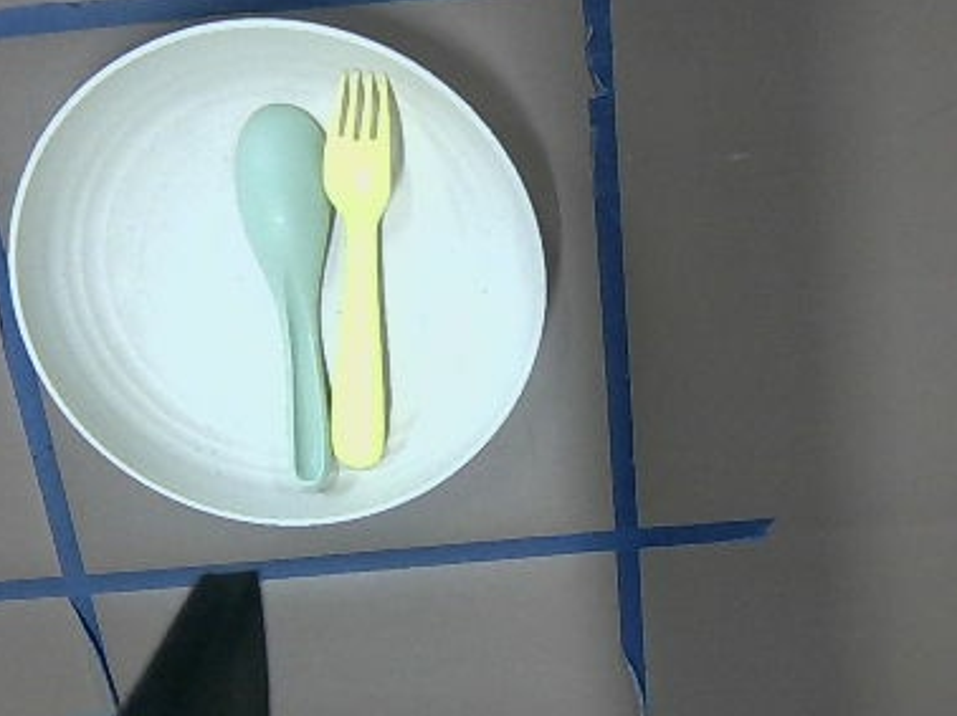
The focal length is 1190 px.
To place the matte grey-green spoon at pixel 284,201 at the speckled off-white round plate at pixel 148,325, would a person move it down or up in the picture? down
In the image, to move the speckled off-white round plate at pixel 148,325 to the yellow fork at pixel 355,173, is the direction down or up? up
In the frame, are the gripper jaws left or right of the yellow fork at pixel 355,173? right
